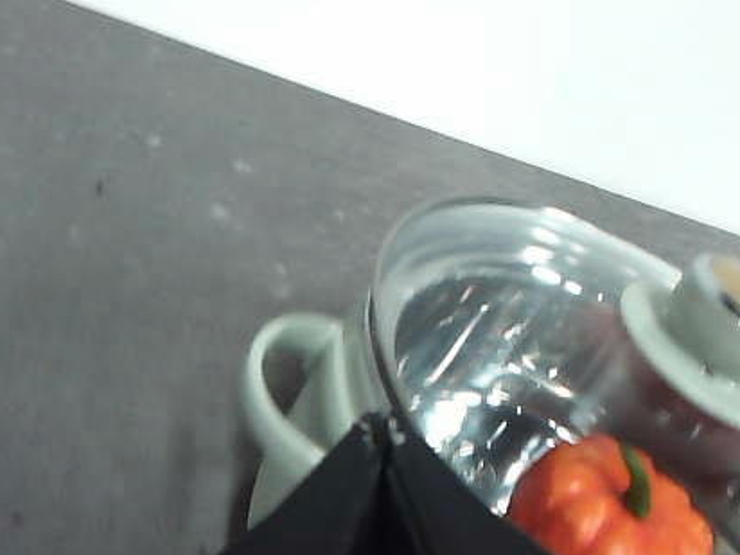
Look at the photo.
Looking at this photo, what's the depth of the pumpkin at column 615, row 516, in centimeters? Digits only.
29.4
In three-dimensional space, how far apart are the smooth knob at column 728, row 329 and the pumpkin at column 615, row 516, in centimeters? Digits only.
8.1
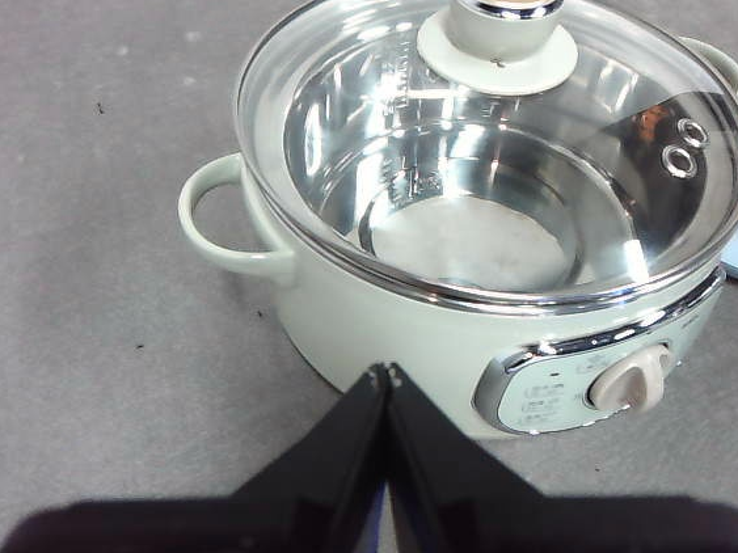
Looking at this photo, what's the depth of the steamer at column 389, row 328, in centimeters? Digits only.
24.5
In three-dimensional space, how far apart are the empty steel pot at column 466, row 229 and the steamer at column 389, row 328, in centimeters? Digits only.
14.6
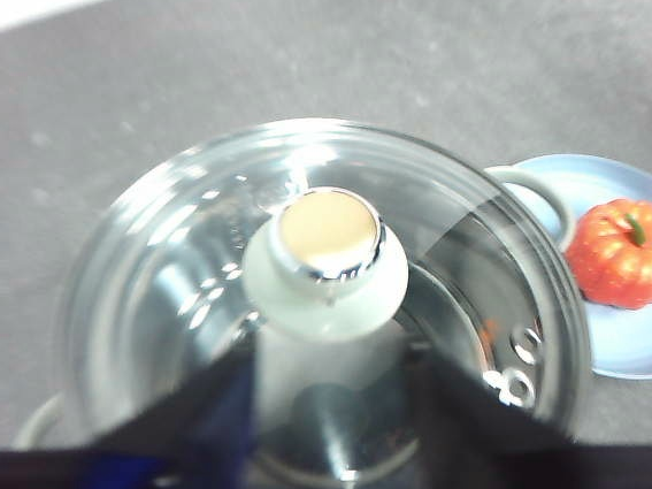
Looking at this photo, what's the depth of the lid knob at column 329, row 247, in centimeters? Digits only.
20.3
In three-dimensional space, how far apart are the lid knob at column 329, row 247 and the spot at column 646, row 161, in centimeters? Digits only.
41.9
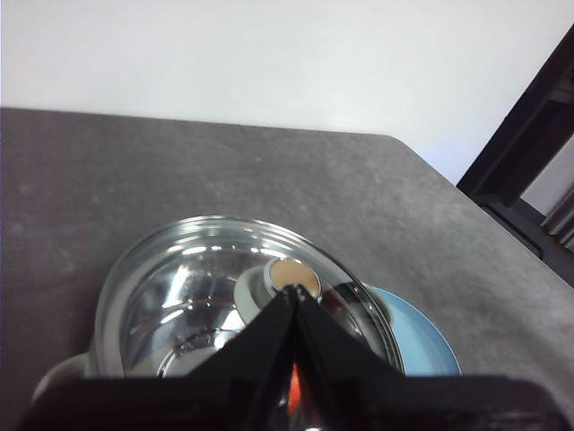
Looking at this photo, what's the depth of the lid at column 179, row 297, in centimeters? Digits only.
35.9
In three-dimensional space, how far apart are the lid at column 179, row 297 and the knob at column 289, row 276, in centimeters? Digits only.
12.2
